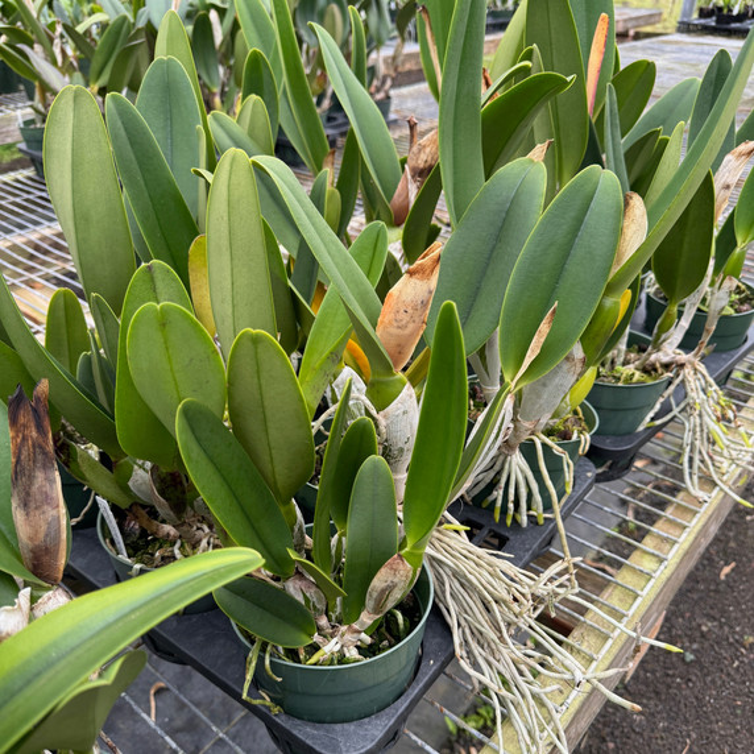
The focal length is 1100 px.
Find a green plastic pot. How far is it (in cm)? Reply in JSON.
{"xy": [347, 679], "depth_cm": 72.4}
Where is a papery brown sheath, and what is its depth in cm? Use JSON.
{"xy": [37, 485], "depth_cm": 62.5}
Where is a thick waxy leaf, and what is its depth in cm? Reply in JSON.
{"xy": [436, 436], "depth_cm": 64.9}
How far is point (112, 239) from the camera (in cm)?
75.6
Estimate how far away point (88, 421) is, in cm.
74.4
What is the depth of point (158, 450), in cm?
73.4
